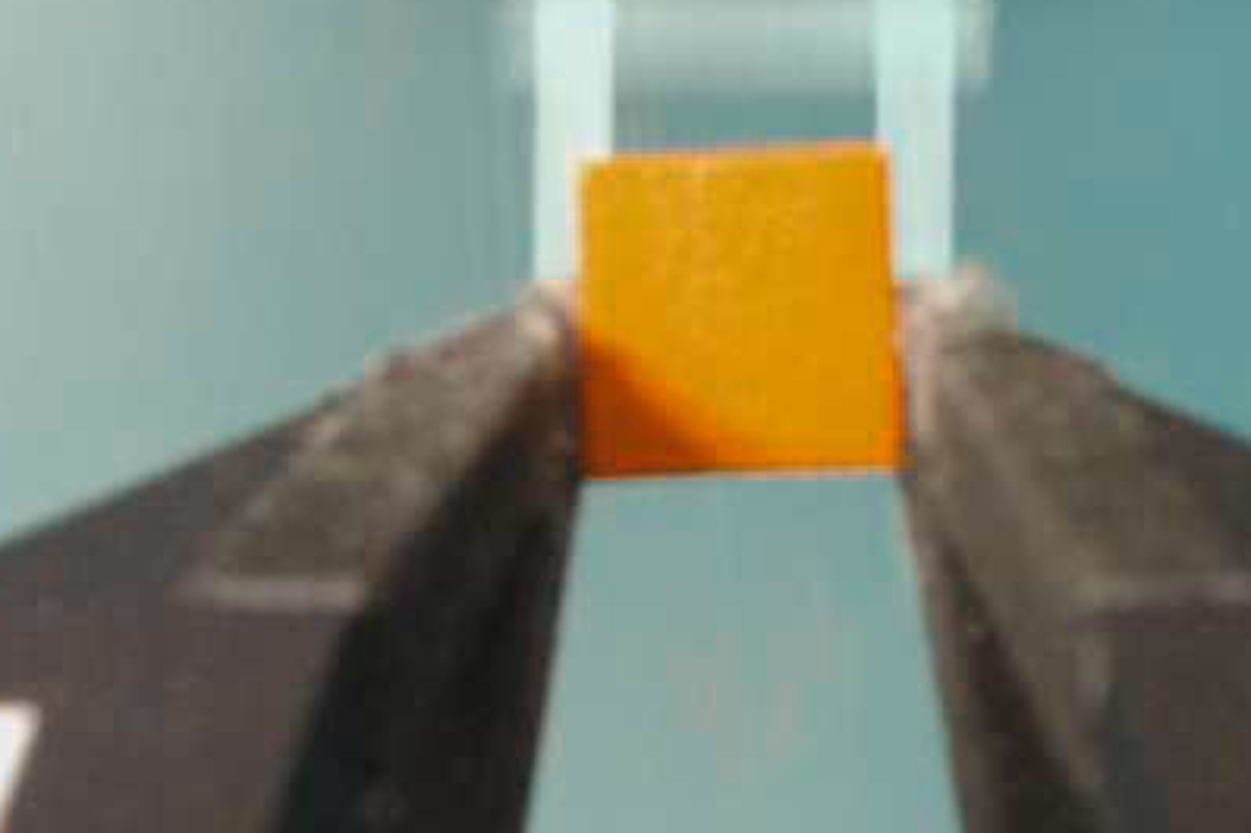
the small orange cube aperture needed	2.4 cm
